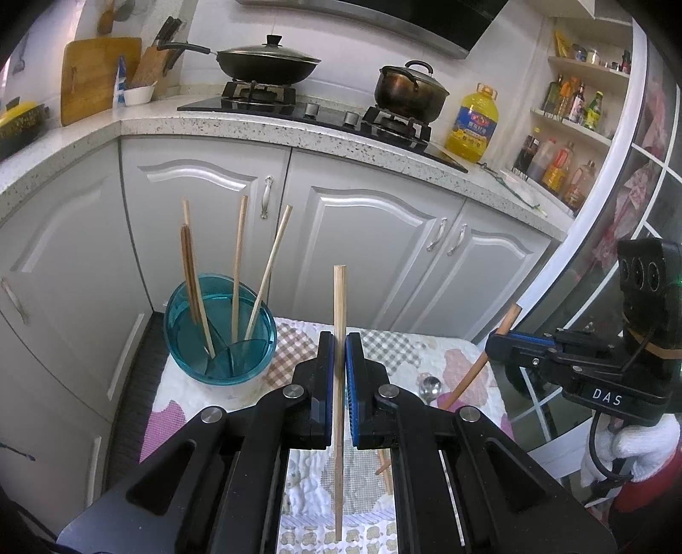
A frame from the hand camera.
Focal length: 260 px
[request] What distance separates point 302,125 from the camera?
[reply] I'd say 477 millimeters.
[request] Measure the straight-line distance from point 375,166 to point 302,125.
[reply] About 180 millimeters.
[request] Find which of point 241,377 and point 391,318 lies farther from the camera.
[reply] That would be point 391,318.
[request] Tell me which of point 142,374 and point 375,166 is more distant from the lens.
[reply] It would be point 142,374.
